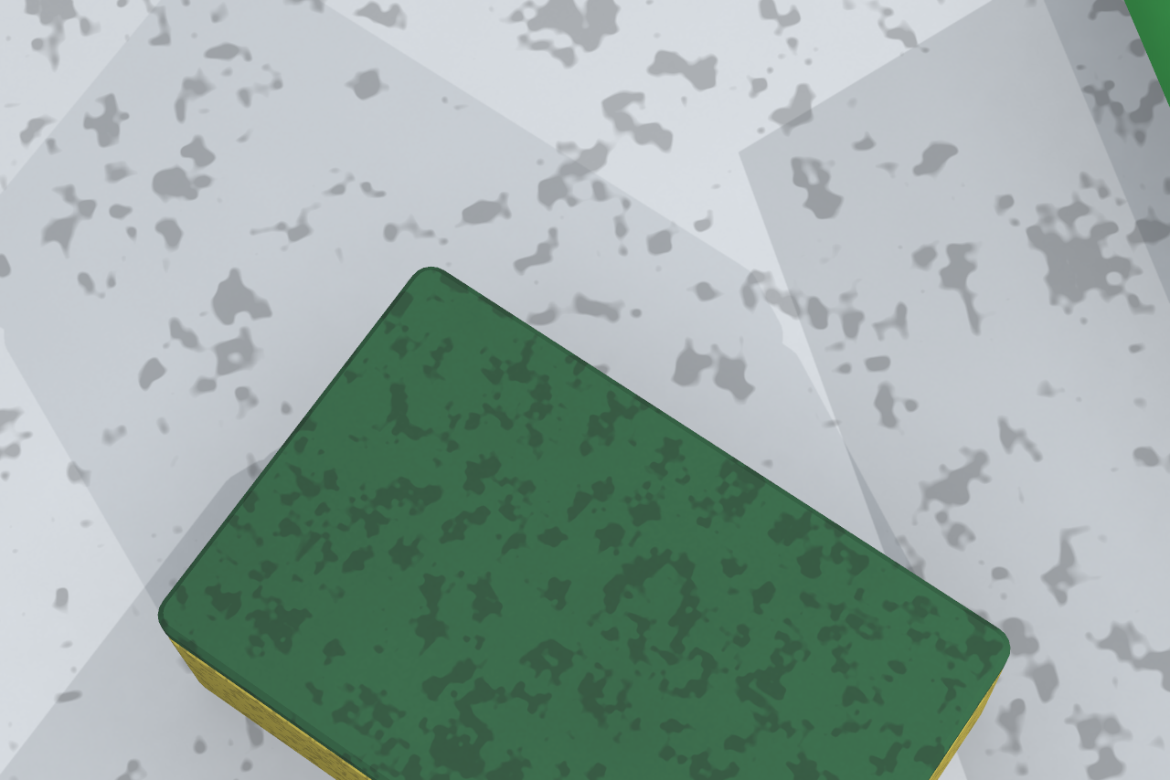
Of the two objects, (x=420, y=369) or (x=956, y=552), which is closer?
(x=420, y=369)

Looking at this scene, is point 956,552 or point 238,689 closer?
point 238,689

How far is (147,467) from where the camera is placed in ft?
1.519

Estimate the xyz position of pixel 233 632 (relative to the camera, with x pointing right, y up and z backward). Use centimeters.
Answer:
(-5.3, -3.6, -41.3)

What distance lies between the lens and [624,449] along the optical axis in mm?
421

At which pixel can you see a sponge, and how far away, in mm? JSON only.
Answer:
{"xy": [558, 585], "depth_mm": 414}

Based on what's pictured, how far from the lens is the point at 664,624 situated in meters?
0.412

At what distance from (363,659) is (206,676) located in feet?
0.111

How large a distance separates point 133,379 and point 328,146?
0.176 ft

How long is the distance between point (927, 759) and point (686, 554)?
0.047m

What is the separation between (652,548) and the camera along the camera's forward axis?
0.416 meters

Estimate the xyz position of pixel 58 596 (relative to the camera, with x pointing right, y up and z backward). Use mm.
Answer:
(-87, -34, -456)

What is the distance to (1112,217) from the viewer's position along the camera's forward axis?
1.551 ft

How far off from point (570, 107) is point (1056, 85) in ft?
0.279

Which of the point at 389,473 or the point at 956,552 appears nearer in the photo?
the point at 389,473

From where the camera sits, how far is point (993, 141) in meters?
0.478

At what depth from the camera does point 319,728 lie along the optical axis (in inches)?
16.06

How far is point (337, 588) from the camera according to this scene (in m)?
0.415
